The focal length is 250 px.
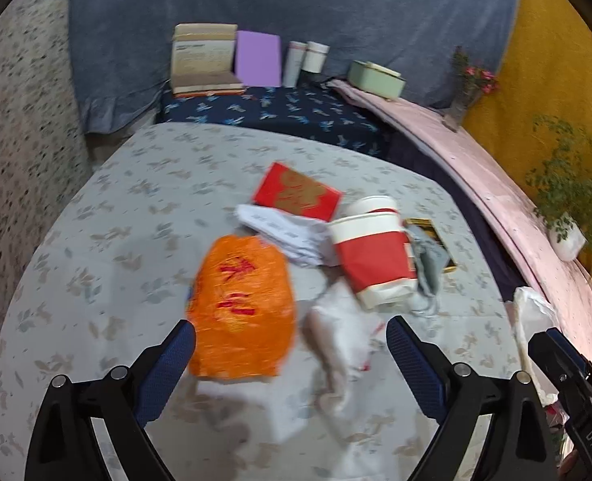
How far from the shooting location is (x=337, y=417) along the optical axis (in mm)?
163

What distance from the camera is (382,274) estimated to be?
0.213 m

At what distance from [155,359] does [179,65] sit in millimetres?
850

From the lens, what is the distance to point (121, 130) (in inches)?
24.99

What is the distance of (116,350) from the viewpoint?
0.150m

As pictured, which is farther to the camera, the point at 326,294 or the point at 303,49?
the point at 303,49

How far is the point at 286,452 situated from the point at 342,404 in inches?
2.41

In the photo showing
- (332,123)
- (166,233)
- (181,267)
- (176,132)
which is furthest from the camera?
(332,123)

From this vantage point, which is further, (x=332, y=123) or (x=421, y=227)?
(x=332, y=123)

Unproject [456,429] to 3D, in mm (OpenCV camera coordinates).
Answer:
(43, 49, 40)

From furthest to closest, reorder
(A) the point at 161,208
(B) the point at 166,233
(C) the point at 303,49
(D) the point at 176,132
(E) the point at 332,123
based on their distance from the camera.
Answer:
(C) the point at 303,49 > (E) the point at 332,123 > (D) the point at 176,132 > (A) the point at 161,208 > (B) the point at 166,233

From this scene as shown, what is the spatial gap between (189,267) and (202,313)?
58mm

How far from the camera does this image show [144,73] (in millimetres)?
536

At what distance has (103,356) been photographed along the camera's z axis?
14.2 centimetres

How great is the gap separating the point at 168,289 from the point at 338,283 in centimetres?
15.8

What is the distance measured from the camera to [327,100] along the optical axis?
0.816 m

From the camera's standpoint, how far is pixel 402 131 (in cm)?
64.7

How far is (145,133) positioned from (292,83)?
0.647 metres

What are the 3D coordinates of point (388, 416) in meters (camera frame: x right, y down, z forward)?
(0.084, 0.155, 0.168)

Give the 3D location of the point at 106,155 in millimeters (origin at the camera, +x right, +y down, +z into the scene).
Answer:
(-693, -322, 680)

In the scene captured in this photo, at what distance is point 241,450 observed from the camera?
13.1cm

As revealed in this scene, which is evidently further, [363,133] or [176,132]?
[363,133]

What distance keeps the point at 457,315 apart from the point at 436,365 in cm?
25.2
